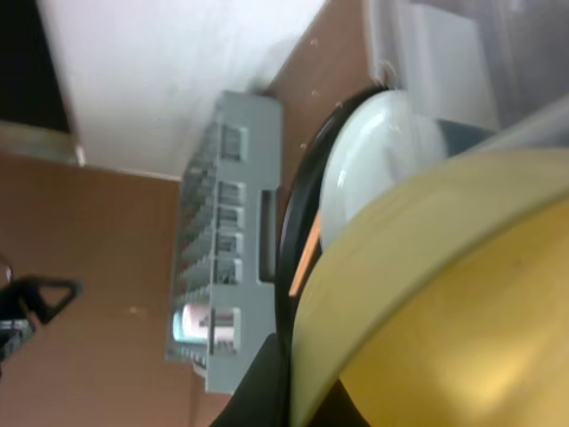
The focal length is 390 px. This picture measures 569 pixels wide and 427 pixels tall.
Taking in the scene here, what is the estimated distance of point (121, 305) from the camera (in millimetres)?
1064

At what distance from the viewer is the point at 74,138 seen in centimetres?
98.1

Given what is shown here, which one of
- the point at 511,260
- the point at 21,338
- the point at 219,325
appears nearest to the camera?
the point at 511,260

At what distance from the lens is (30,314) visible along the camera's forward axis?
0.478m

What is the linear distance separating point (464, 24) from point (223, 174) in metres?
0.406

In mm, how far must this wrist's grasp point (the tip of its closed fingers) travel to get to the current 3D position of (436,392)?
66

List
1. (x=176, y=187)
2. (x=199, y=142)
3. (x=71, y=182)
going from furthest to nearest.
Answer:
(x=176, y=187)
(x=71, y=182)
(x=199, y=142)

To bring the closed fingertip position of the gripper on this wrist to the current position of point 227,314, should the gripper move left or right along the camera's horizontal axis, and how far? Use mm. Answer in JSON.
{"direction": "left", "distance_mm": 82}

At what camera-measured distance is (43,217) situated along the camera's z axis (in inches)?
40.77

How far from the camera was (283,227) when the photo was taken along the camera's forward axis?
53.6 centimetres

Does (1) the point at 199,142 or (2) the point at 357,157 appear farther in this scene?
(1) the point at 199,142

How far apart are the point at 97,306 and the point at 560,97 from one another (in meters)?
1.107

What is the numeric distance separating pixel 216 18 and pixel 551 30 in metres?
0.482

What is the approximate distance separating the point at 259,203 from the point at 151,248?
25.39 inches

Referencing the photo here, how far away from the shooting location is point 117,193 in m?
1.134

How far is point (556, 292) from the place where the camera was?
0.117m

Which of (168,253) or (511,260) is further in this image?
(168,253)

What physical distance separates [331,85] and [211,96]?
369 mm

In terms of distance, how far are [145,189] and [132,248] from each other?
0.186 m

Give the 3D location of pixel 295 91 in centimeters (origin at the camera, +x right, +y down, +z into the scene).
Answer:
(1.8, -19.1, 60.5)

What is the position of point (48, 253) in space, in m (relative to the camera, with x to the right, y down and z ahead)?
(-0.626, 0.105, 1.023)

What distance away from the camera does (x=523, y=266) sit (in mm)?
117

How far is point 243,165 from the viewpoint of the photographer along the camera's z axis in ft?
1.997

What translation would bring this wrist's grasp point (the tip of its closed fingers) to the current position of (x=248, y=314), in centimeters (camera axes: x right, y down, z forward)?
(-5.3, 11.0, 45.5)

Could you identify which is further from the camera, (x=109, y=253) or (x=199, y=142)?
(x=109, y=253)

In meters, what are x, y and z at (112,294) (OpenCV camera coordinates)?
(-0.473, 0.223, 1.061)

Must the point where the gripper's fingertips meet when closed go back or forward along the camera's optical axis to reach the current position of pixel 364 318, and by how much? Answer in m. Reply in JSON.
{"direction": "back", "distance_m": 0.026}
